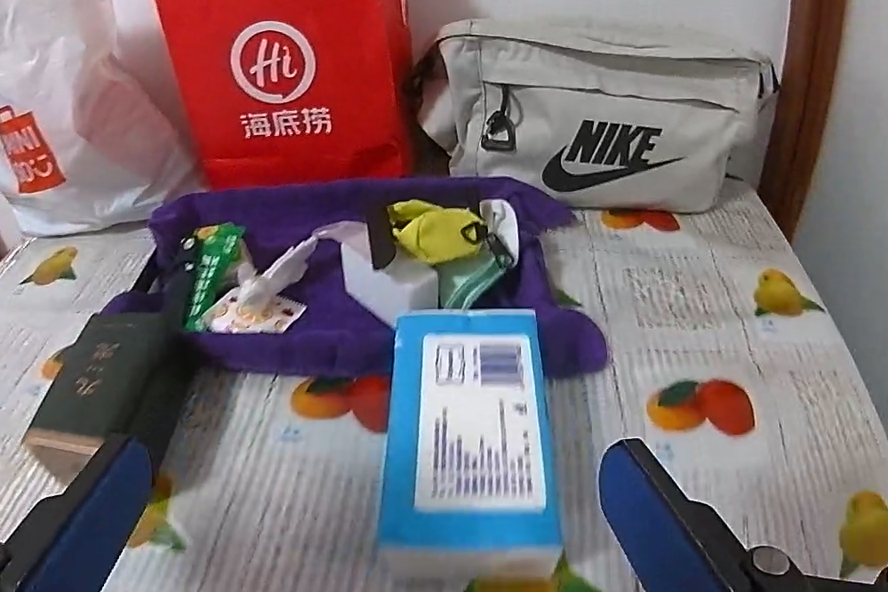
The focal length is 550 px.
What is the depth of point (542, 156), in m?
0.487
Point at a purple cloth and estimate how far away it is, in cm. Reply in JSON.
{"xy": [350, 345], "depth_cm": 37.1}
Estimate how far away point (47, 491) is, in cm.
32.7
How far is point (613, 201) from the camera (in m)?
0.499
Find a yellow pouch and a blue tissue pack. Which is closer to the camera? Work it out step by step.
Yellow pouch: at (436, 224), depth: about 38.0 cm
Blue tissue pack: at (468, 437), depth: about 27.4 cm
Compare the depths: 27.4 < 38.0
Closer: blue tissue pack
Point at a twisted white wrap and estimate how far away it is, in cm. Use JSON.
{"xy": [276, 273], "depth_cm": 44.2}
